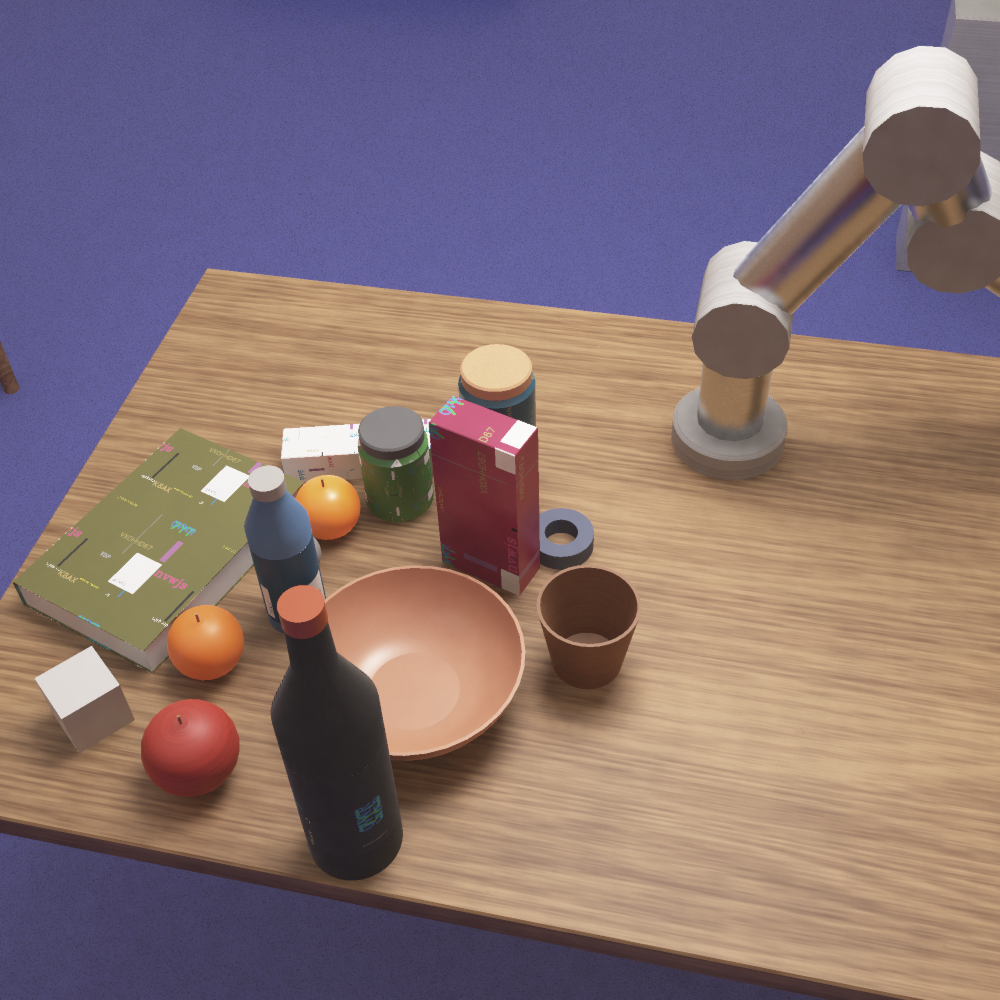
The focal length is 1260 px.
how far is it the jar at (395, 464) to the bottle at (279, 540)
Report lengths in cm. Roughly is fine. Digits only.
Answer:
16
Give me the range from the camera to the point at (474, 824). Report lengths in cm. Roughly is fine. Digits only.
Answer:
102
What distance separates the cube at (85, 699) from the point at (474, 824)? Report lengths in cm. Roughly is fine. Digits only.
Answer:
34
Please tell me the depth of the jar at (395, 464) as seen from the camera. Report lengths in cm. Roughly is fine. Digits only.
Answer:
118
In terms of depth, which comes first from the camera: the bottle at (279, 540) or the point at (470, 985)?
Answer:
bottle at (279, 540)
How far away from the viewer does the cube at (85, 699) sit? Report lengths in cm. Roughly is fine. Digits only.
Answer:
105
